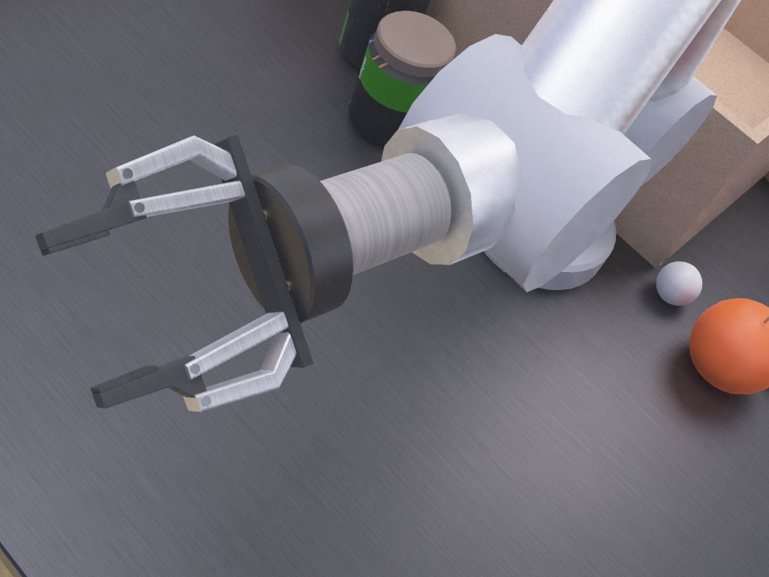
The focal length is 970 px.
How far back from the lens is the jar at (397, 71)?
Answer:
83.0 centimetres
Before I do anything, I need to know how wide the ball is.
Answer:
3.8 centimetres
what is distance of the ball to the camera
Answer:
85.1 centimetres
